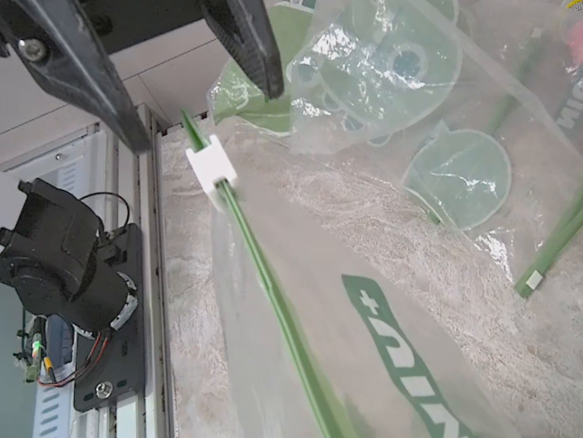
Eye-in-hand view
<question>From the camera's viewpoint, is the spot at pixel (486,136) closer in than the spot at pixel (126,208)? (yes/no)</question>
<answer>Yes.</answer>
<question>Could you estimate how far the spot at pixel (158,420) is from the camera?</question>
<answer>0.493 meters.</answer>
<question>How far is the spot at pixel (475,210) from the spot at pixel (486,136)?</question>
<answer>0.091 meters.</answer>
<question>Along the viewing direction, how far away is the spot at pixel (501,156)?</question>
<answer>0.509 meters.</answer>
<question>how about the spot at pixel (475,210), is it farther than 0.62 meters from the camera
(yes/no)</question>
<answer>No.</answer>
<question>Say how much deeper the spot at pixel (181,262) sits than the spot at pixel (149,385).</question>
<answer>0.083 meters.</answer>
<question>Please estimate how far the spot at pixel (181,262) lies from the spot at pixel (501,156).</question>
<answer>0.361 meters.</answer>
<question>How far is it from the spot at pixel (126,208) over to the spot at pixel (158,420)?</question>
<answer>0.272 meters.</answer>
